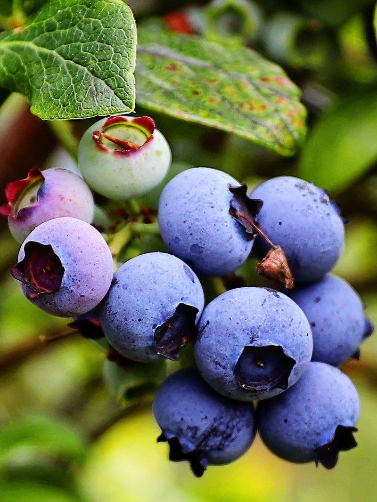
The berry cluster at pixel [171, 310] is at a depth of 10.0 centimeters.
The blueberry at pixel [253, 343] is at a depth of 10.0 centimeters.
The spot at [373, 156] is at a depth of 14.5 centimeters.
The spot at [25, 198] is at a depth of 11.0 centimeters.
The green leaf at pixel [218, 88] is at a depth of 13.1 centimeters.
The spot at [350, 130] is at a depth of 15.1 centimeters.
